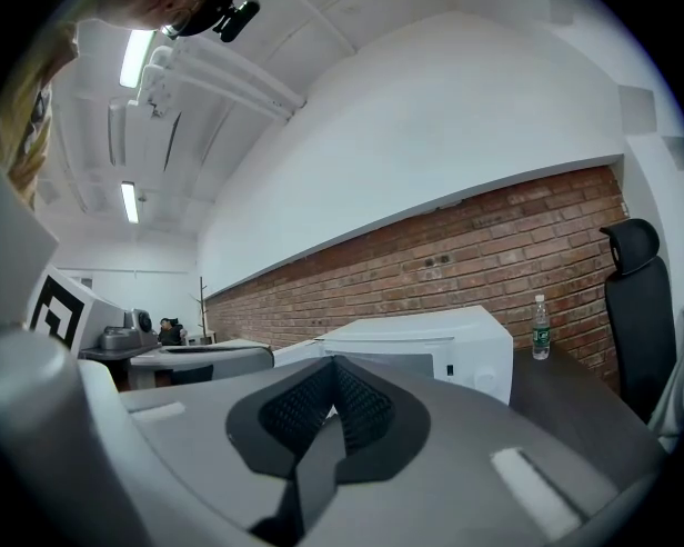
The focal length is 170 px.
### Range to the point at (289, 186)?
It's 44.2 in away.

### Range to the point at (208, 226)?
It's 102.6 in away.

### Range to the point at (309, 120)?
It's 40.8 in away.

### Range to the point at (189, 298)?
It's 121.2 in away.

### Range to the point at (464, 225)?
It's 24.8 in away.

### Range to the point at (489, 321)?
It's 10.9 in away.

